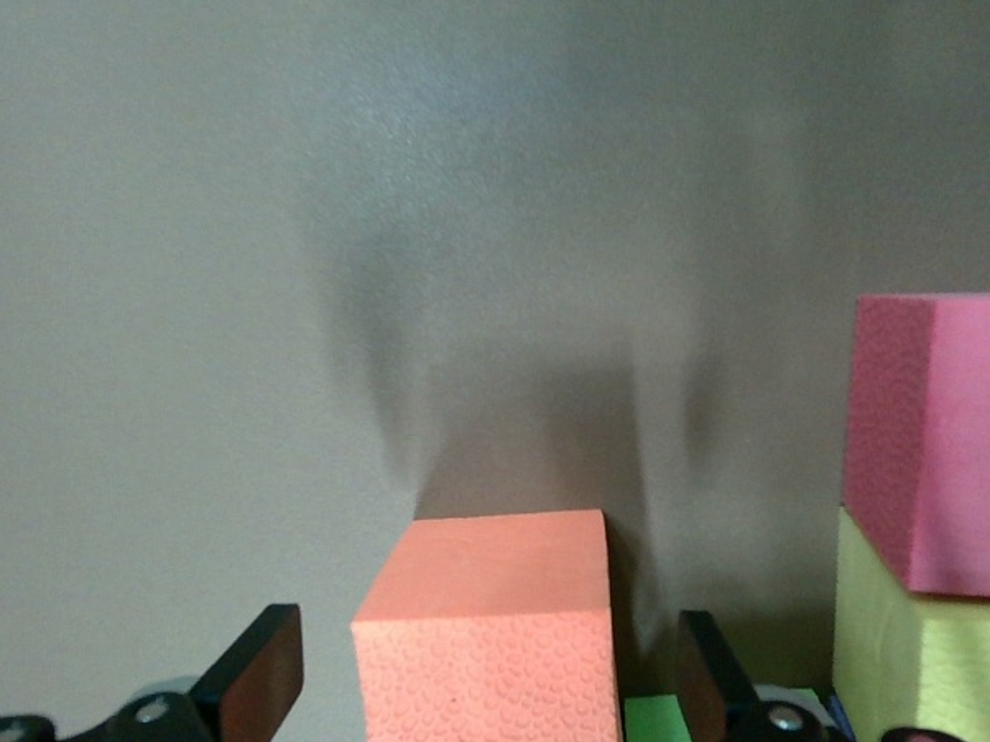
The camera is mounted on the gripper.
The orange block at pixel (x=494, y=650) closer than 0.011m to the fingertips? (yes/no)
no

